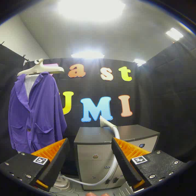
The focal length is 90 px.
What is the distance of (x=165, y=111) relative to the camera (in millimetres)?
745

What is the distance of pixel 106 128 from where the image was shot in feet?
2.110

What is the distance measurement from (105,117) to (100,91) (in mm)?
359

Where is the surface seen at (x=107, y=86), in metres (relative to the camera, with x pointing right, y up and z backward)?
(0.118, 0.169, -1.099)

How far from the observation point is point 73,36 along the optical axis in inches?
73.82

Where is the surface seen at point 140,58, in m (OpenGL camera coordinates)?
(1.686, 1.782, -2.869)

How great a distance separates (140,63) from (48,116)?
1462 millimetres

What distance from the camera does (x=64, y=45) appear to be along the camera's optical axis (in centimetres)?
225.3

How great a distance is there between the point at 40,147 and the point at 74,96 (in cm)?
73.6

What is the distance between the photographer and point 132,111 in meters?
1.062

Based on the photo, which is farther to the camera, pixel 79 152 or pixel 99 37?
pixel 99 37

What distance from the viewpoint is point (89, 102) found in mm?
1000

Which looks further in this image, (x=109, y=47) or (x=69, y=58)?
(x=109, y=47)

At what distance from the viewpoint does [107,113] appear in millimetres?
993

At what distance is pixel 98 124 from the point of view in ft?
3.100

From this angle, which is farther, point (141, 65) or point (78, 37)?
point (78, 37)

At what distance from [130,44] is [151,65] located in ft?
6.139
